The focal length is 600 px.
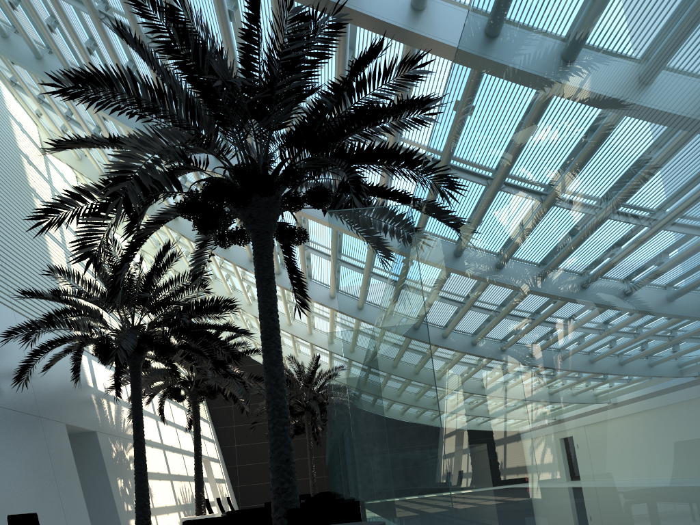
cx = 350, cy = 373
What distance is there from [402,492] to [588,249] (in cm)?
210

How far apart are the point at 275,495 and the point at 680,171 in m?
5.85

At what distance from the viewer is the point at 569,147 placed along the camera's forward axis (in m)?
1.47

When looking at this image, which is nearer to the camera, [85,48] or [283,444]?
[283,444]

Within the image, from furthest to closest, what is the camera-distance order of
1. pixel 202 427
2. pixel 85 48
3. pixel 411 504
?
pixel 202 427 → pixel 85 48 → pixel 411 504

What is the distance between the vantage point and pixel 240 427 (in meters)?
36.9

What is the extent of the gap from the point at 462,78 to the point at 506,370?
3.77ft

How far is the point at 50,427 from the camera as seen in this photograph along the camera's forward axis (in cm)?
1324

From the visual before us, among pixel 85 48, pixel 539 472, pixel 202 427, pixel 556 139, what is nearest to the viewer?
pixel 556 139

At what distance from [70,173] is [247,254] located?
8.55m

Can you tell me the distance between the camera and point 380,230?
3.57 meters

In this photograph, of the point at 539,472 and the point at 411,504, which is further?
the point at 411,504

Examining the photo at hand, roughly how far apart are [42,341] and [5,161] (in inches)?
212

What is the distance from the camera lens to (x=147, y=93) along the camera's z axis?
6000 mm

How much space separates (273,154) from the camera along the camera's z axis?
7941 mm

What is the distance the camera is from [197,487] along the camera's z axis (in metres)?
17.7

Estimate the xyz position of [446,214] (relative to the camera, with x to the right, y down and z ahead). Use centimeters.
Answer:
(45, -74, 277)

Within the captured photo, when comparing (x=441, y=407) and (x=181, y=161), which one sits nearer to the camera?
(x=441, y=407)

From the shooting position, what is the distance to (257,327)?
28.9 meters

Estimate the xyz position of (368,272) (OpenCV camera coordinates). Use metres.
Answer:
(0.11, -0.60, 3.51)

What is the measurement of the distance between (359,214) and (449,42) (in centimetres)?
474

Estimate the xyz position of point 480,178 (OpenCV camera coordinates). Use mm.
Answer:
(483, -718, 2197)

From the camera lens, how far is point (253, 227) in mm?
7077
